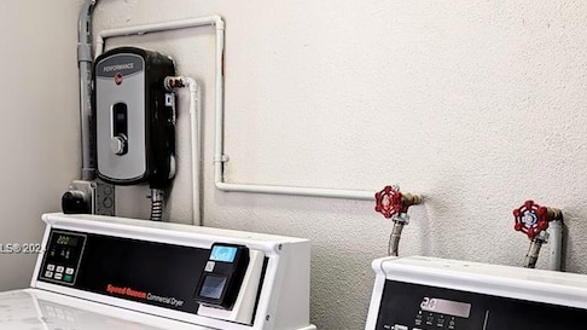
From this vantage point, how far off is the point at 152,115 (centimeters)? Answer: 235.9 centimeters
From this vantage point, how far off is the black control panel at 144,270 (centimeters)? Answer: 204.7 centimeters
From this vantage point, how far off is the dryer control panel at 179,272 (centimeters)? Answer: 198.0 centimeters
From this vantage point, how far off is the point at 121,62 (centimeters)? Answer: 239.8 centimeters
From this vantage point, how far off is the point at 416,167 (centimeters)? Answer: 197.5 centimeters
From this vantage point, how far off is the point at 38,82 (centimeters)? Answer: 253.4 centimeters
